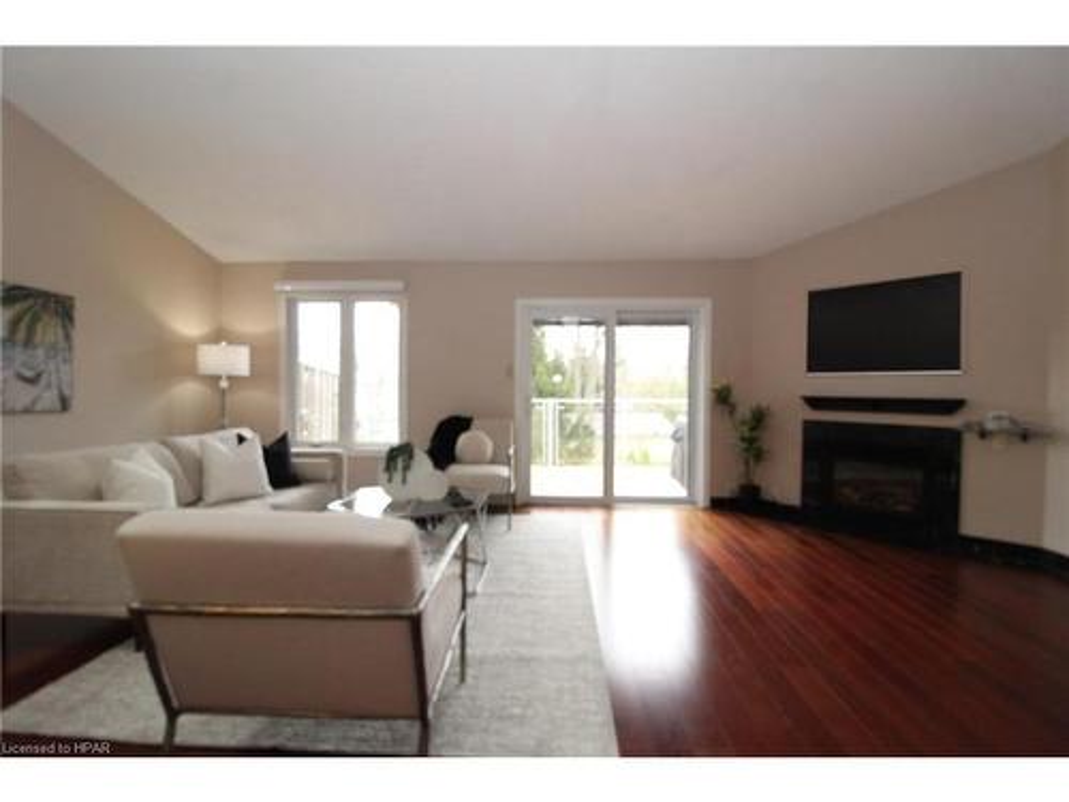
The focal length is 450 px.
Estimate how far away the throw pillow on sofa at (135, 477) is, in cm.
216.8
